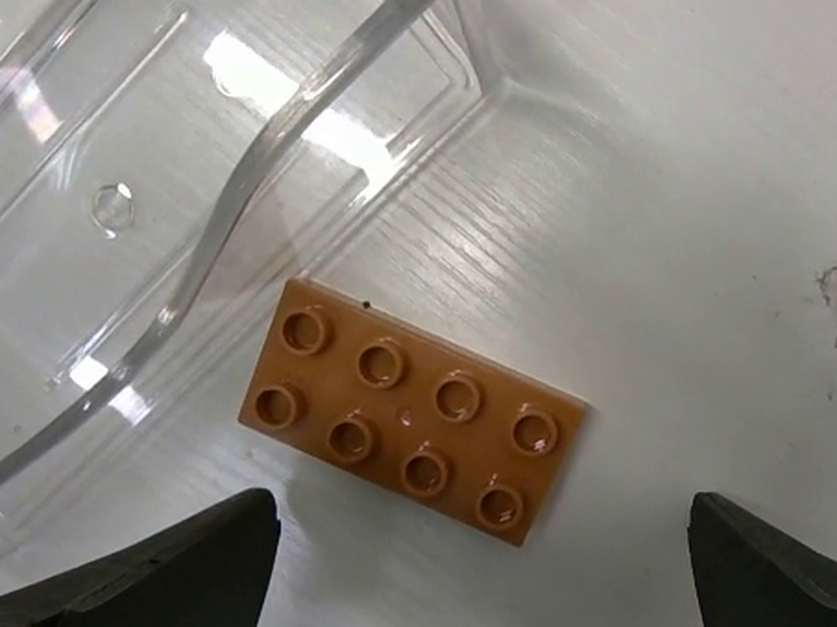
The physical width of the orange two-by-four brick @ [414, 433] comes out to 0.03 metres.
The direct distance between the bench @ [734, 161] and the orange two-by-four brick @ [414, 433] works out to 0.08 metres.
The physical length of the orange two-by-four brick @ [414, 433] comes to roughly 0.06 metres.
